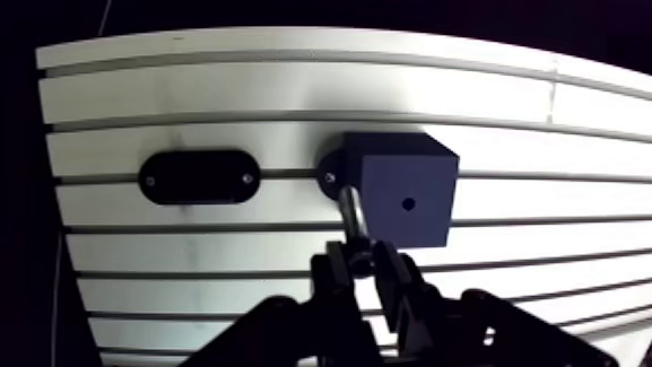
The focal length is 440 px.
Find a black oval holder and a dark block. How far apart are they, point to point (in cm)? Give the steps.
Black oval holder: at (187, 177), depth ≈ 34.9 cm
Dark block: at (400, 164), depth ≈ 29.5 cm
Difference in the image plane ≈ 16.1 cm
Depth difference = 34.9 - 29.5 = 5.4 cm
Distance = sqrt(difference in the image plane^2 + depth difference^2) = sqrt(16.1^2 + 5.4^2) = 17.0 cm
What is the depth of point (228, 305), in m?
0.420
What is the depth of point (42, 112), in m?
0.335
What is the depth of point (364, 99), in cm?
34.4
